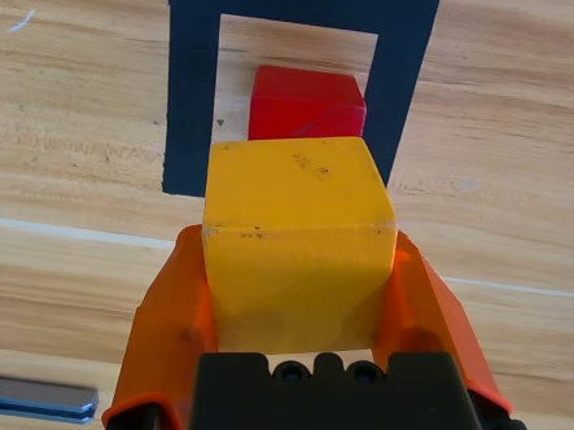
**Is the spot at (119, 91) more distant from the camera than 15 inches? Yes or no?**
No.

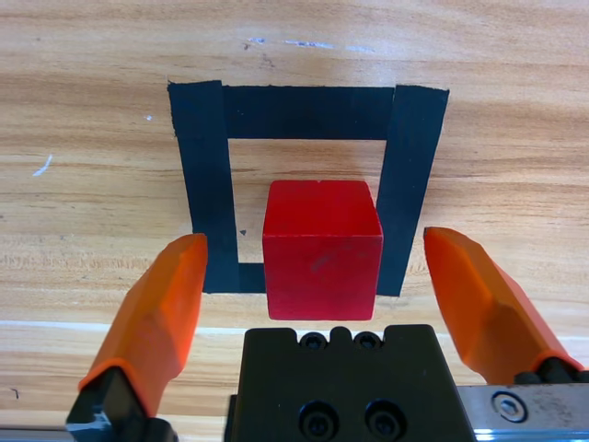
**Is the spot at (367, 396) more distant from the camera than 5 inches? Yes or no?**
No.

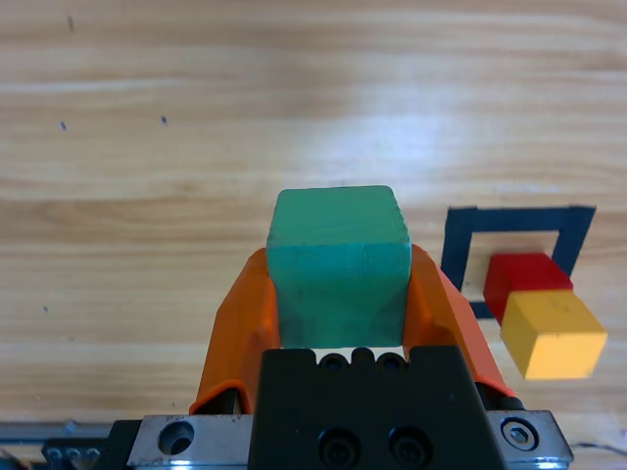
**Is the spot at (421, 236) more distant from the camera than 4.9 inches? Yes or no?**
Yes.

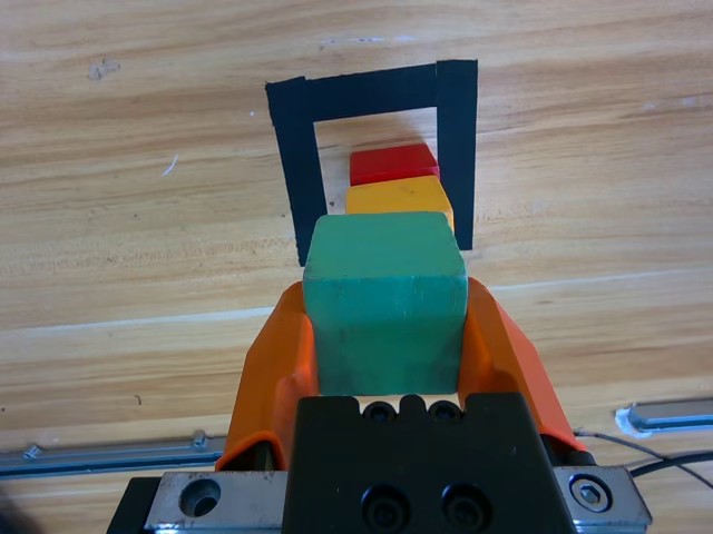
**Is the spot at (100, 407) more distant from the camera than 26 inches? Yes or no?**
No.

